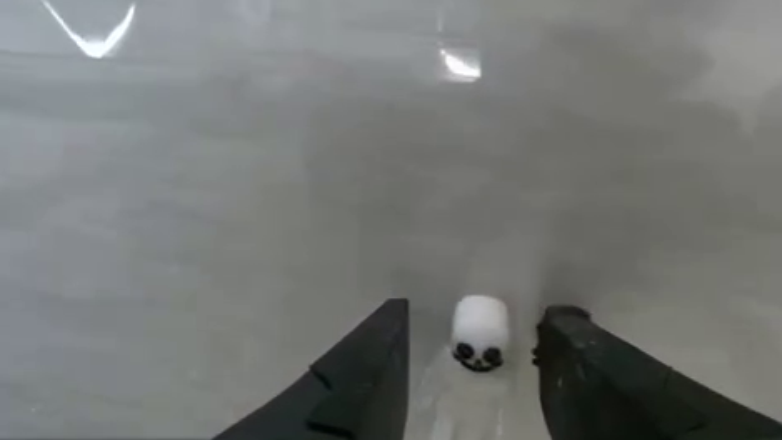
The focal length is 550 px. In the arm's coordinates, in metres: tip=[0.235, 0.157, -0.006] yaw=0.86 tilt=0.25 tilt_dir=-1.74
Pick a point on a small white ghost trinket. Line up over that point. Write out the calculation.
Small white ghost trinket: at (477, 334)
Spot straight below the gripper: (488, 334)
Error right in the image ≈ -0.002 m
Error up in the image ≈ 0.004 m
Image right, in the arm's axes = (cos(yaw), sin(yaw)) = (cos(0.86), sin(0.86)) = (0.652, 0.758)
Image up, in the arm's axes = (-sin(yaw), cos(yaw)) = (-0.758, 0.652)
Move = error right × image right + error up × image up = -0.002 × (0.652, 0.758) + 0.004 × (-0.758, 0.652) = (-0.004, 0.001) m
Goal = tip + move = (0.235, 0.157) + (-0.004, 0.001) = (0.231, 0.158) m
Length of the move = √((-0.004)² + 0.001²) = 0.004 m
Lined up before moving (within 0.02 m)? 0.004 < 0.02, so yes
